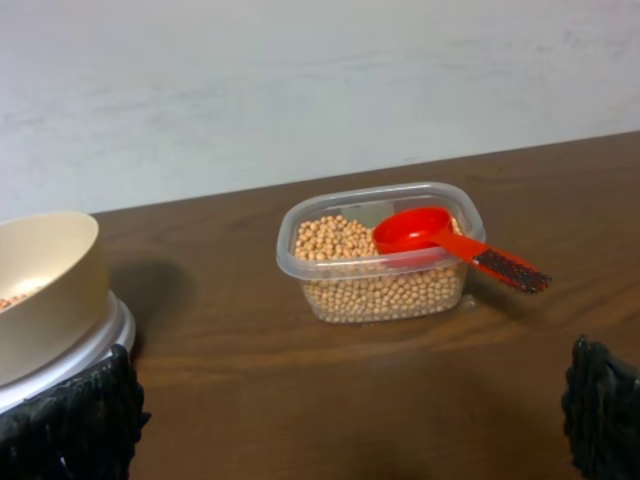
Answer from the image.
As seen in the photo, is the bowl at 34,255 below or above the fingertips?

Above.

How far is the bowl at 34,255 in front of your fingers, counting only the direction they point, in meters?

Around 0.265 m.

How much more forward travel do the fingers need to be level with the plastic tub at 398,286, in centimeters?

Around 20.5 cm.

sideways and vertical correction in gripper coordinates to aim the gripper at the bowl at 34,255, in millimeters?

Left: 278 mm; down: 101 mm.

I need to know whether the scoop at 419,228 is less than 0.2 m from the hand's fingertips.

No.

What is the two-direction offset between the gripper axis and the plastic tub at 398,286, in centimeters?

Right: 3.8 cm; down: 9.4 cm.

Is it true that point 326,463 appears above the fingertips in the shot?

No.

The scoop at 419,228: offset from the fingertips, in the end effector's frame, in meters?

Right: 0.057 m; down: 0.066 m; forward: 0.246 m.

